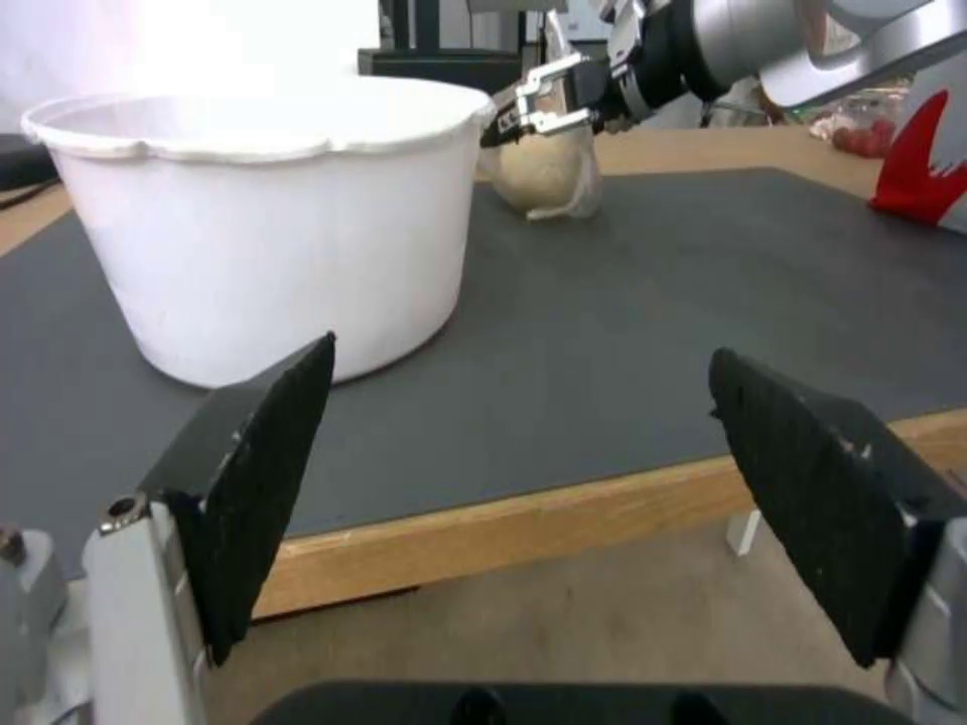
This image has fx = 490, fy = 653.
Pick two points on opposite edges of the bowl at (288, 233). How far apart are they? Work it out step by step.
Physical size ≈ 18.7 cm
Opposite edges: (93, 249), (468, 219)
Size in the image = √((468 − 93)² + (249 − 219)²) = 376 px
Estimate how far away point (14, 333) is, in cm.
28.2
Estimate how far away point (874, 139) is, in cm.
71.2
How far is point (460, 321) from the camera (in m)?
0.308
